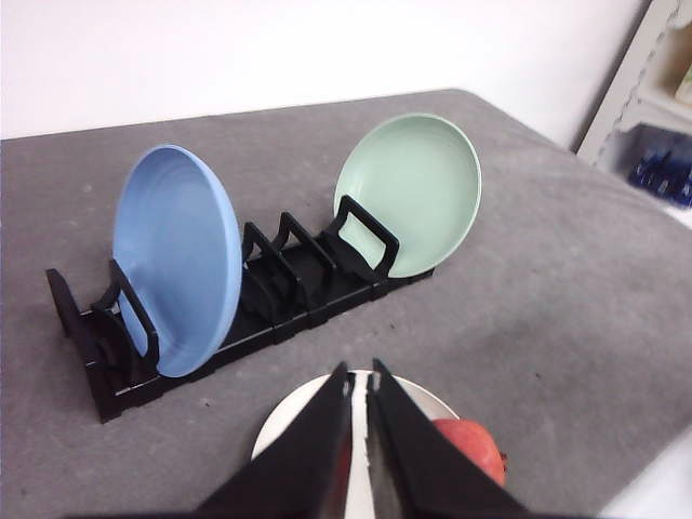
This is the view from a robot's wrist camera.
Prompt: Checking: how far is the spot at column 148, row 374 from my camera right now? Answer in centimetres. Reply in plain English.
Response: From where the picture was taken, the spot at column 148, row 374 is about 43.1 centimetres away.

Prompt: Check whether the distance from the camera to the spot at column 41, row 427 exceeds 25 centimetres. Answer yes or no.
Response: yes

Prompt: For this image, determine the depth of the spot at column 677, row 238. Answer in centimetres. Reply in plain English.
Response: The spot at column 677, row 238 appears at a camera distance of 82.4 centimetres.

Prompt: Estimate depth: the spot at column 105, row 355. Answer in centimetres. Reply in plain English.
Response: The estimated depth of the spot at column 105, row 355 from the camera is 44.4 centimetres.

